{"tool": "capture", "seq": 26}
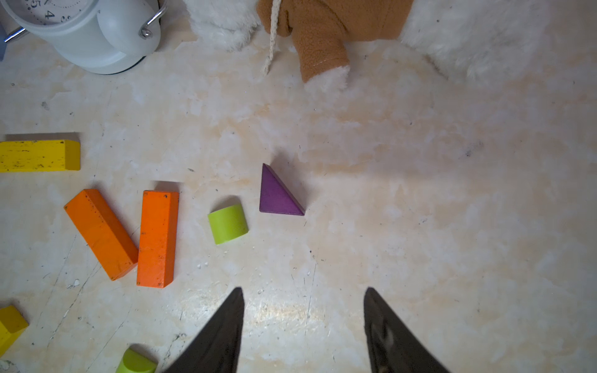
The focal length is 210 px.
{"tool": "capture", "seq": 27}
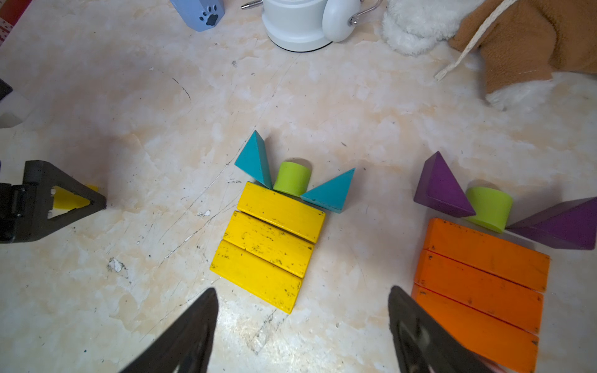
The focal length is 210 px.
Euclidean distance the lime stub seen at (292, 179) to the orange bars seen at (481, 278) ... 182 mm
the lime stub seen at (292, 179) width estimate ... 33 mm
